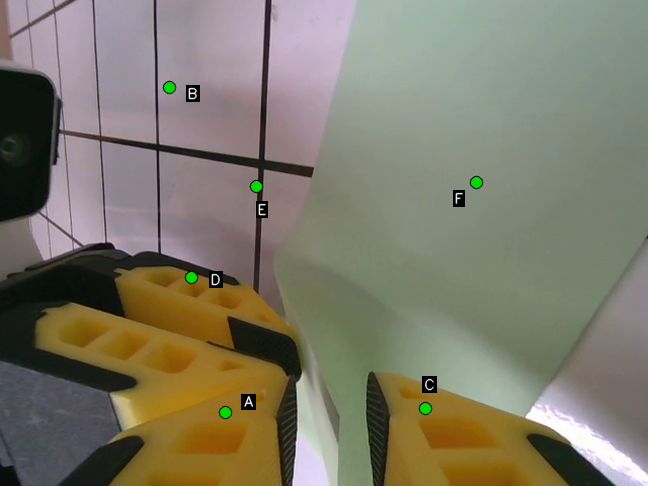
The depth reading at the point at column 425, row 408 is 7.2 centimeters.
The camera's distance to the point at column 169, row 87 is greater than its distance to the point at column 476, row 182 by 10.9 centimeters.
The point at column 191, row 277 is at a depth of 13.6 centimeters.
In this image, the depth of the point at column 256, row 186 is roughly 16.9 centimeters.
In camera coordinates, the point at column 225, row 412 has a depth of 7.2 centimeters.
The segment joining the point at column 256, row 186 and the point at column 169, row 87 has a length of 9.1 centimeters.
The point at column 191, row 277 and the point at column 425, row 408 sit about 9.3 centimeters from each other.
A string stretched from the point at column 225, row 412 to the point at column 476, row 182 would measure 8.0 centimeters.
